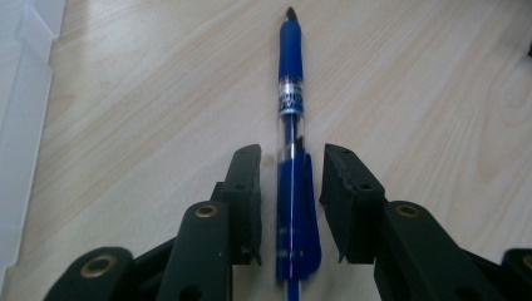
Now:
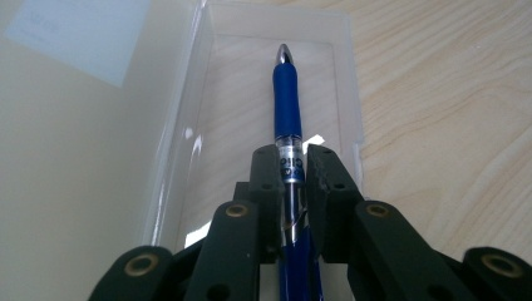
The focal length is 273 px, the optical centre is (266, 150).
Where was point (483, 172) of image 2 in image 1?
[191, 35]
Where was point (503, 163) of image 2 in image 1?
[212, 27]
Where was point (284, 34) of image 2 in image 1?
out of view
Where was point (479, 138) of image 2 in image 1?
[196, 12]
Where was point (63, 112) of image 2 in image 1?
out of view
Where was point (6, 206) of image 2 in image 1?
out of view
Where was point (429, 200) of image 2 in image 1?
[134, 59]
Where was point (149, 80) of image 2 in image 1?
out of view
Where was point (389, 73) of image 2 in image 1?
out of view
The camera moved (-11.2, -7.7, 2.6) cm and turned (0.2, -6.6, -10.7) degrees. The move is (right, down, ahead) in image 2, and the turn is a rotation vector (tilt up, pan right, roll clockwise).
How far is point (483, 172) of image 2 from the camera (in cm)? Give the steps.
Same point in image 1: (191, 35)
Lens distortion: small
With the camera's turn undone = (191, 35) rotated by (-0.2, 6.6, 10.7) degrees = (246, 30)
Parallax in x = 246 - 483 = -237 px
Pixels from centre = 246 - 266 = -20 px
Depth = (focal length * move right - pixels from centre * move ahead) / parallax = (273 * (-11.2) - (-20) * 2.6) / (-237) = (-3057.6 - (-52)) / (-237) = -3005.6 / (-237) = 12.7 cm
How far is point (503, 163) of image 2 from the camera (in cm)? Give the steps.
Same point in image 1: (212, 27)
Lens distortion: small
With the camera's turn undone = (212, 27) rotated by (-0.2, 6.6, 10.7) degrees = (267, 25)
Parallax in x = 267 - 503 = -236 px
Pixels from centre = 267 - 266 = 1 px
Depth = (focal length * move right - pixels from centre * move ahead) / parallax = (273 * (-11.2) - 1 * 2.6) / (-236) = (-3057.6 - 2.6) / (-236) = -3060.2 / (-236) = 13.0 cm
